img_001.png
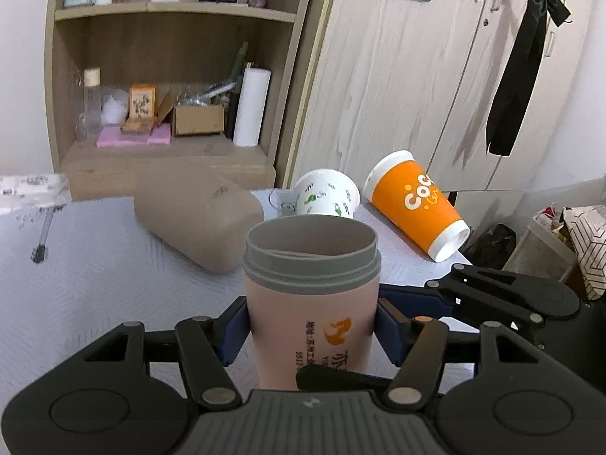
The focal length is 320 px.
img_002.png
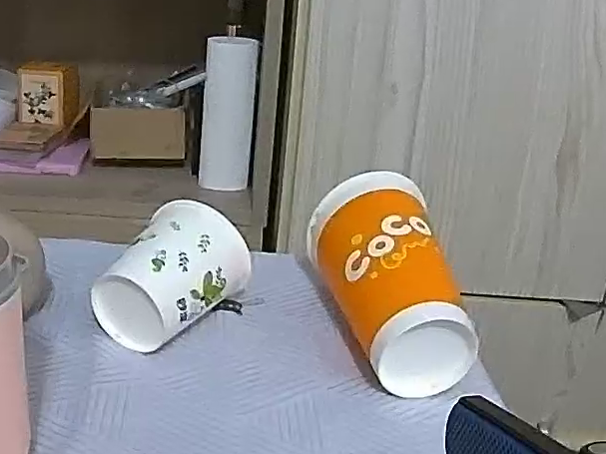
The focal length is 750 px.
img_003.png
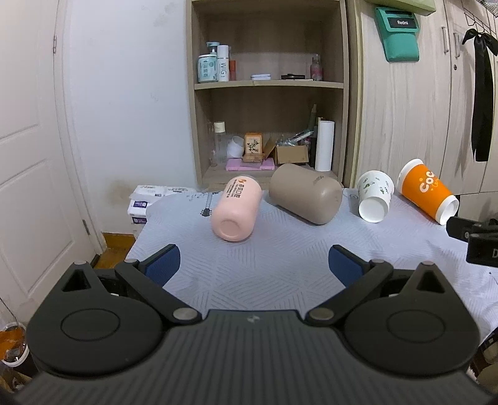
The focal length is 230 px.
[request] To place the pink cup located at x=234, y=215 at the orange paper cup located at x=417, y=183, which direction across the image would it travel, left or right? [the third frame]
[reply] Right.
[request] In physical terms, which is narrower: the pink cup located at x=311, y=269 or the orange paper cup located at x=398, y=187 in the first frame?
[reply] The pink cup.
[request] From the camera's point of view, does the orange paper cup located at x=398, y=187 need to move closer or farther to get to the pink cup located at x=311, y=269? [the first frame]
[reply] Closer.
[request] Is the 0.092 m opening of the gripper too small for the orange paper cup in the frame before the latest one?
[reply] No.
